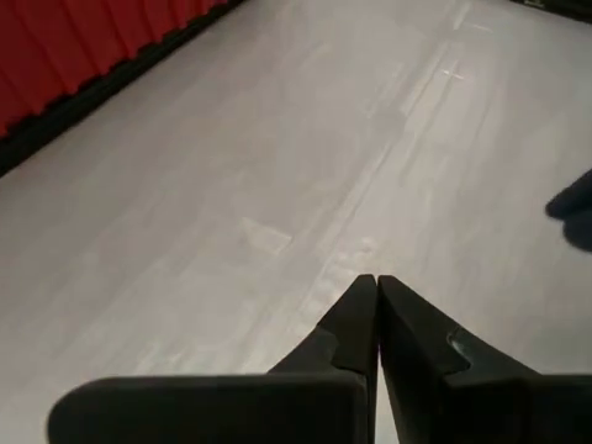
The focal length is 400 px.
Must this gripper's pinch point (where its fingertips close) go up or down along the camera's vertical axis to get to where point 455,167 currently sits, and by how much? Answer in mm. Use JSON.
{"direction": "up", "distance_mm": 69}

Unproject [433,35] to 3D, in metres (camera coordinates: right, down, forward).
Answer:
(0.164, -0.222, 0.459)

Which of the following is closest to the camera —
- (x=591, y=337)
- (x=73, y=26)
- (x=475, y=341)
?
(x=475, y=341)

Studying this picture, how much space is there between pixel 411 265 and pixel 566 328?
11.2 cm

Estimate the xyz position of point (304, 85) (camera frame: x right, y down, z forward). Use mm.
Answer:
(9, -139, 410)

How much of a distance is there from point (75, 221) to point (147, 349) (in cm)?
12.5

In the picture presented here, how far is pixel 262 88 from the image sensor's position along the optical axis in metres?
0.408

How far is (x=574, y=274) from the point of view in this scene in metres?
0.273

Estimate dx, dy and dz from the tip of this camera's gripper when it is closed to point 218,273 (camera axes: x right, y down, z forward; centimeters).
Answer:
(-7.5, 1.6, 18.2)

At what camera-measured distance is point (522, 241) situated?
0.292m

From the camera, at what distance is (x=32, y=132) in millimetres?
356

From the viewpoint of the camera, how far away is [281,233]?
306 millimetres

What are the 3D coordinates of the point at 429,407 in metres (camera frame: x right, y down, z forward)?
(0.021, 0.030, 0.061)

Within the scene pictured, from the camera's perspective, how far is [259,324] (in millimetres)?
266

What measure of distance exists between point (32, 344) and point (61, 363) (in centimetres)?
2.4

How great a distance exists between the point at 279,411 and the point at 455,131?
37.6cm

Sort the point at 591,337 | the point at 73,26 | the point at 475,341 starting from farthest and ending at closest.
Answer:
the point at 73,26 → the point at 591,337 → the point at 475,341

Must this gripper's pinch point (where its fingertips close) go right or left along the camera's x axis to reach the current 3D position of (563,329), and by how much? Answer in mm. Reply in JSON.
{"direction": "right", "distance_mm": 159}

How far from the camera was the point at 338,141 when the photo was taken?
362 mm

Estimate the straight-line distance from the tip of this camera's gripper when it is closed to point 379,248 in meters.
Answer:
0.192

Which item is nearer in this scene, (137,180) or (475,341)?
(475,341)

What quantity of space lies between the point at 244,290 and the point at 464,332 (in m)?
0.223

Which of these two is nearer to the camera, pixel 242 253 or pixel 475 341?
pixel 475 341

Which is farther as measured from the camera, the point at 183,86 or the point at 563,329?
the point at 183,86

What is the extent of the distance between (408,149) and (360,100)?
0.257 ft

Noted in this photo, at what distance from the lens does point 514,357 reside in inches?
9.56

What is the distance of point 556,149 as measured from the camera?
1.133ft
